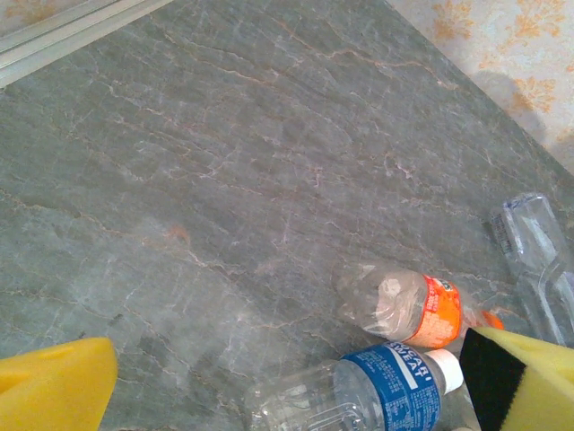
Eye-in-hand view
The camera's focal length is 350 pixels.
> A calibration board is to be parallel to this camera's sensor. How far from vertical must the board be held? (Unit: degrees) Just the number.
61
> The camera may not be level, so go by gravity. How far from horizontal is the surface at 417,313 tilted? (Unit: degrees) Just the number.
23
